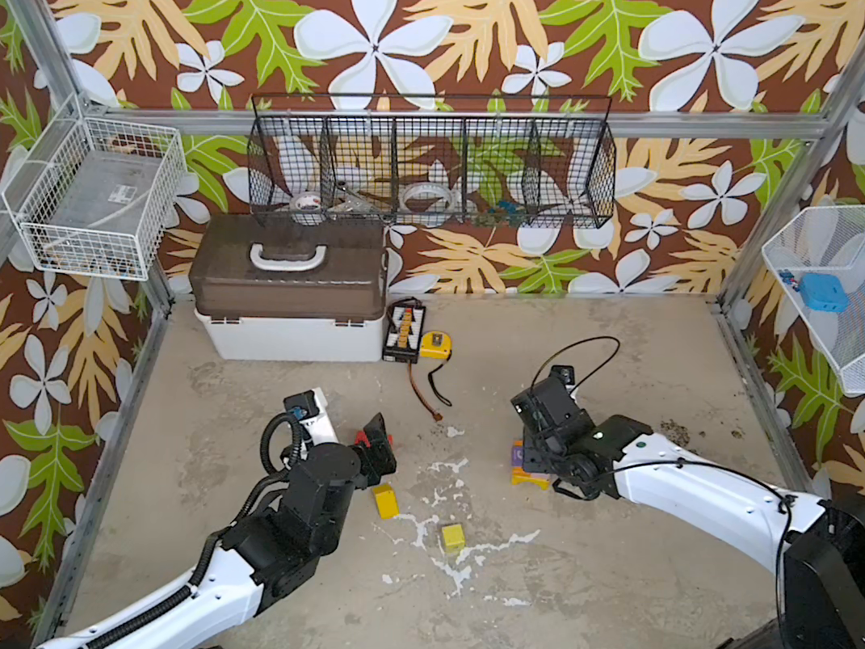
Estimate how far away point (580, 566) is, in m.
0.883
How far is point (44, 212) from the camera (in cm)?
82.3
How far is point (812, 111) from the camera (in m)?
0.950
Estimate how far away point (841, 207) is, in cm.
94.6
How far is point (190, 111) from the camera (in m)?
0.946
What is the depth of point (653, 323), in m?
1.207
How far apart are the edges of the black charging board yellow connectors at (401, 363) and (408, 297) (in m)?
0.156
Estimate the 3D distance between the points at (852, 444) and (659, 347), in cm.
34.9
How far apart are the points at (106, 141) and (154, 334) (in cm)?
41.0
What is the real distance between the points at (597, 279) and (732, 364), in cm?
30.7
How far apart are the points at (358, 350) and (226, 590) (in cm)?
61.7
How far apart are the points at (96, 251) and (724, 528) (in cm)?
81.2
